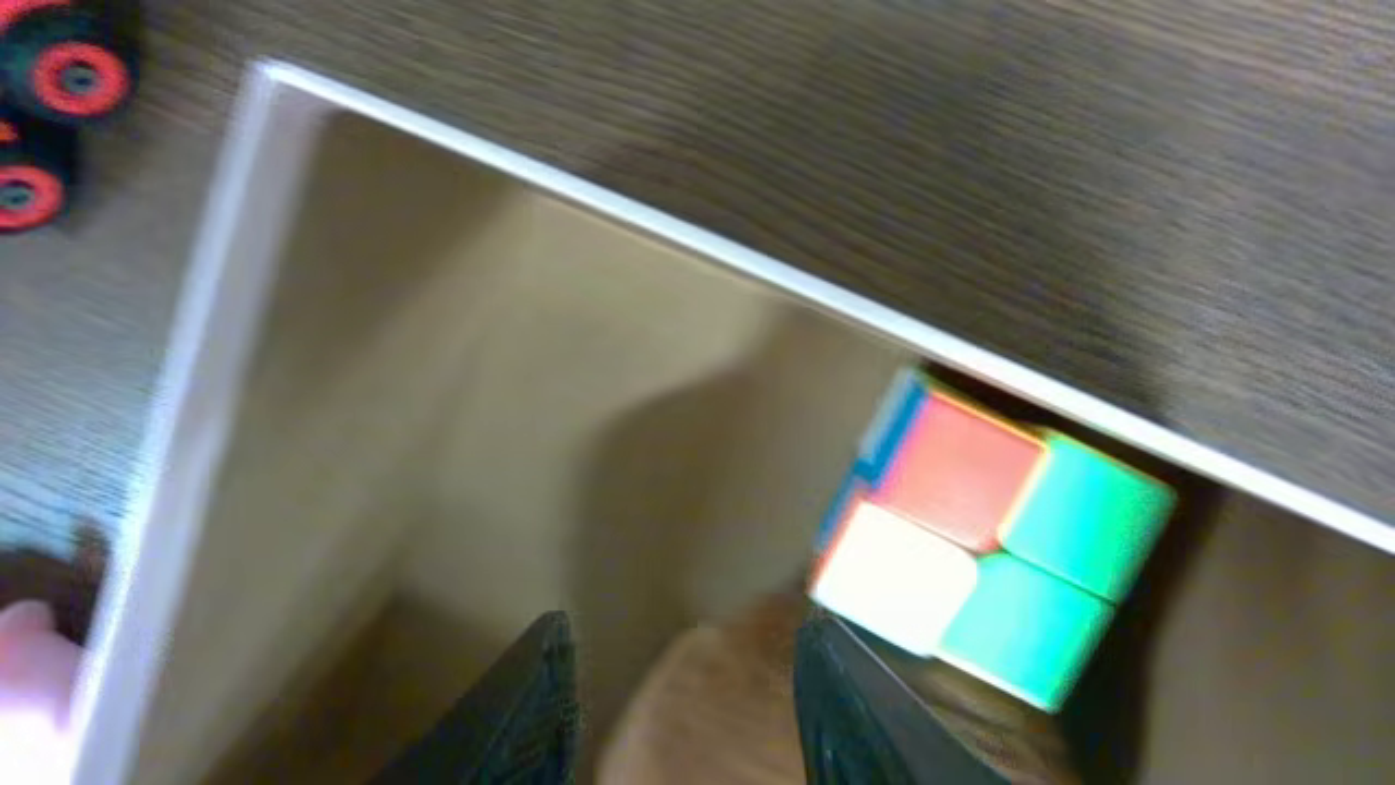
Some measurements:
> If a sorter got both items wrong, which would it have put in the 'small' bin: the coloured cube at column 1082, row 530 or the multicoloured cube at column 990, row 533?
the multicoloured cube
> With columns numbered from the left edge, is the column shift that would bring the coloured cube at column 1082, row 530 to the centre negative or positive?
negative
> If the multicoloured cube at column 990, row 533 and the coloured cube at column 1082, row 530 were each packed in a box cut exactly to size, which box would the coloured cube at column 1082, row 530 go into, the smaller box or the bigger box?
the smaller box
